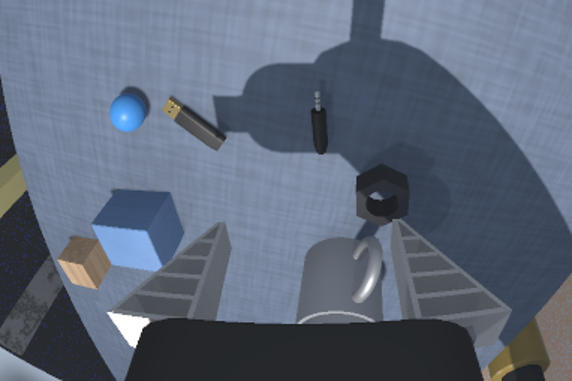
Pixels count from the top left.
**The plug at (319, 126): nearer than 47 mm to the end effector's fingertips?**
No

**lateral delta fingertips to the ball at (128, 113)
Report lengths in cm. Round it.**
Left by 13 cm

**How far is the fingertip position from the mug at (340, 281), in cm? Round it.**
Approximately 12 cm

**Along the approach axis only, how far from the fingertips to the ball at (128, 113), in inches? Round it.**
Approximately 4 in

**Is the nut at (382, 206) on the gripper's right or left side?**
Right

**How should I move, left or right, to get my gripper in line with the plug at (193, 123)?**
Left

